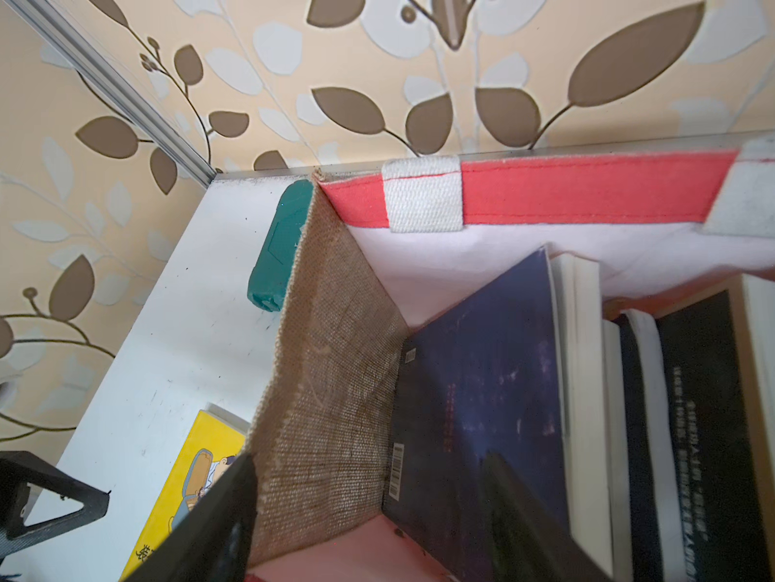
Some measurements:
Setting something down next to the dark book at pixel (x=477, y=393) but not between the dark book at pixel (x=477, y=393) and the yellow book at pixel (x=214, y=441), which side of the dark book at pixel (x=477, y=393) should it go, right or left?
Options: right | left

right

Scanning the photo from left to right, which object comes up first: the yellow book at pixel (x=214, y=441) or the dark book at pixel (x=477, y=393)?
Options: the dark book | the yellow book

the yellow book

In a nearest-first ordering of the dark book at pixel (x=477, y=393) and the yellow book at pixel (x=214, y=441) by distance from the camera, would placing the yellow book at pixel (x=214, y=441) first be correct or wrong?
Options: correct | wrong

wrong

